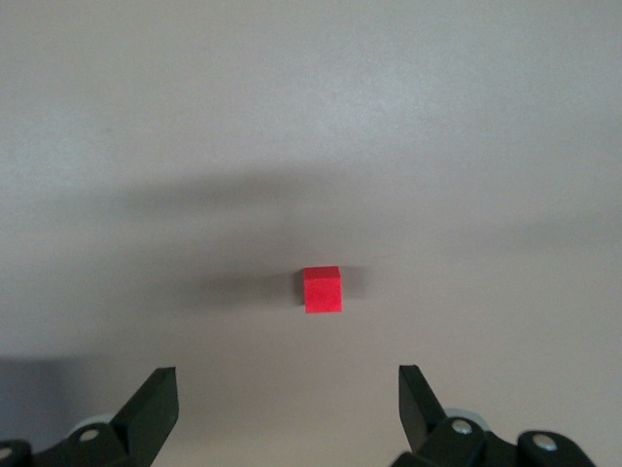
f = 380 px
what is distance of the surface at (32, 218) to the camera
About 36.2 centimetres.
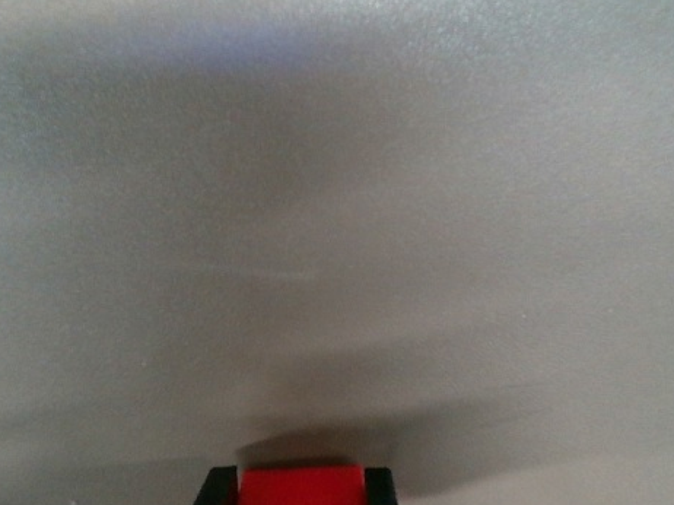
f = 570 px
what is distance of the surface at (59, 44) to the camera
About 12.0 centimetres.
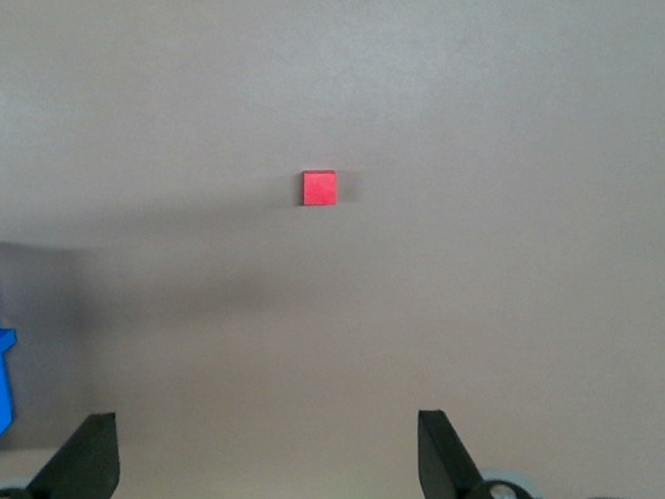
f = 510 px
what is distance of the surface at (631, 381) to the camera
About 67.2 centimetres.
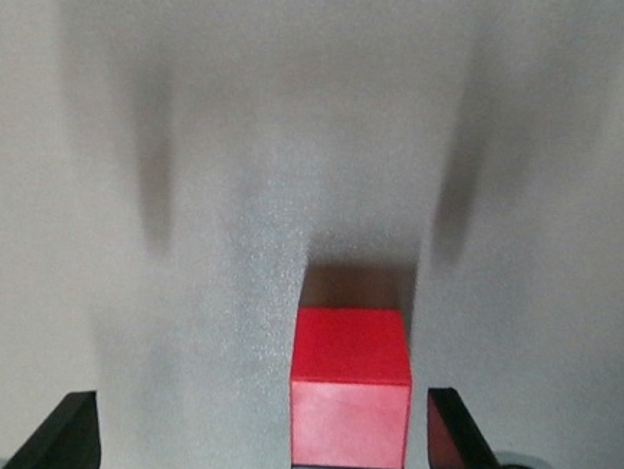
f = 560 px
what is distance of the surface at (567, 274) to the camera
About 18.2 centimetres.
